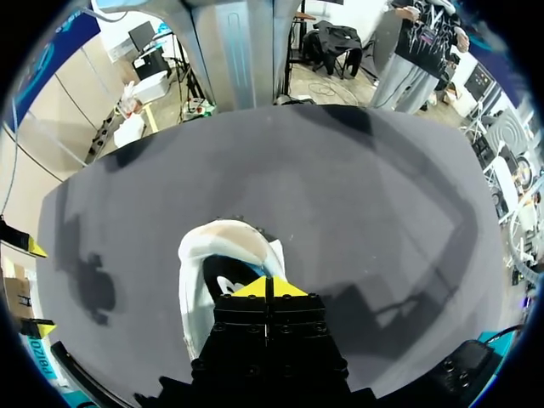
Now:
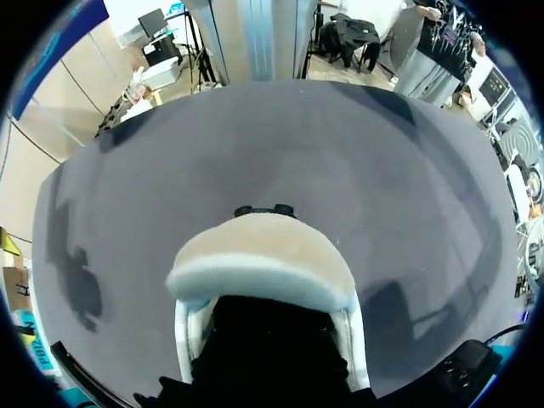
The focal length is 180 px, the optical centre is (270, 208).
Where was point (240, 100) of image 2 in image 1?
[220, 130]
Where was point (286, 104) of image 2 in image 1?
[256, 132]
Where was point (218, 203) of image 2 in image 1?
[206, 213]
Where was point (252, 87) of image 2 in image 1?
[230, 117]
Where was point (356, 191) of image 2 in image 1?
[307, 199]
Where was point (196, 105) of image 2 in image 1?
[187, 135]
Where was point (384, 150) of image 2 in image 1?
[336, 163]
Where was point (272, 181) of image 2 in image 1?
[244, 195]
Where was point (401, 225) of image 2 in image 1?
[348, 222]
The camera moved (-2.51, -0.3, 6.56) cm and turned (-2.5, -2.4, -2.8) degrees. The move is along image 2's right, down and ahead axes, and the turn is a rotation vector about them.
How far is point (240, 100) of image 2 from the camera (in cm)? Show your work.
Same point in image 1: (220, 130)
Lens distortion: too large to triangulate
Estimated depth ~ 20.3 cm
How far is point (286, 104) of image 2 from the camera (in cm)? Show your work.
Same point in image 1: (256, 132)
Lens distortion: too large to triangulate
Estimated depth ~ 19.8 cm
